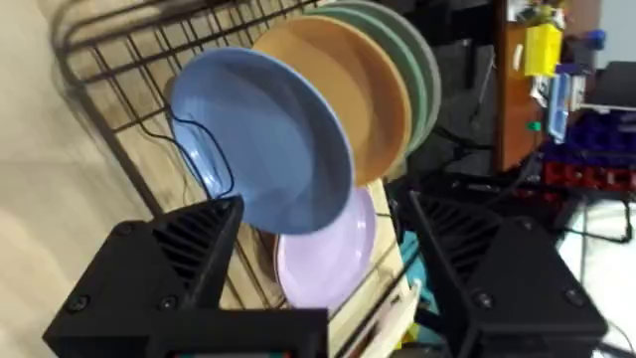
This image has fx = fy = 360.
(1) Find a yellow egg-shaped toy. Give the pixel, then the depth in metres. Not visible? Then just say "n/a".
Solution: n/a
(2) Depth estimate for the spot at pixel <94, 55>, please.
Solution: ~0.287 metres
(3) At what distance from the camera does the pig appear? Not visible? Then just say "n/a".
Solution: n/a
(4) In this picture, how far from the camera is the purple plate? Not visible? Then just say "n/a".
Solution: ~0.477 metres
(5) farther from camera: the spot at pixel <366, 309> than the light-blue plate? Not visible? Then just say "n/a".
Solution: Yes
